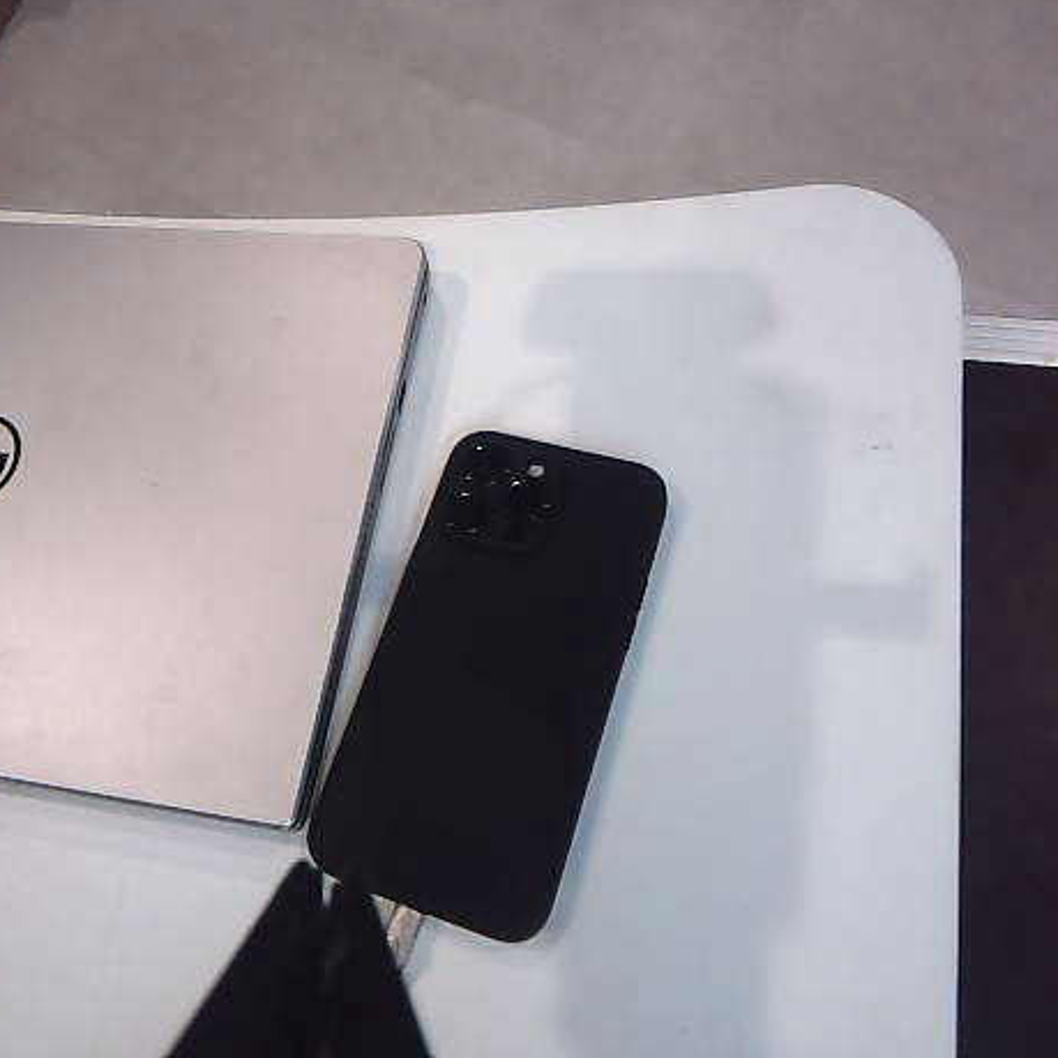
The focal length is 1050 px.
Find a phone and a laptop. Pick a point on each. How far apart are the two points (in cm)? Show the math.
Phone: pixel (459, 771), depth ≈ 33.1 cm
Laptop: pixel (35, 482), depth ≈ 40.0 cm
Difference in the image plane ≈ 18.4 cm
Depth difference = 40.0 − 33.1 = 6.9 cm
Total distance = √(difference in the image plane² + depth difference²) = √(18.4² + 6.9²) = 19.7 cm
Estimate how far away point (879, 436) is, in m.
0.365
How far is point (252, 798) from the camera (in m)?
0.334
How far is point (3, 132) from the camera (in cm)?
154.2
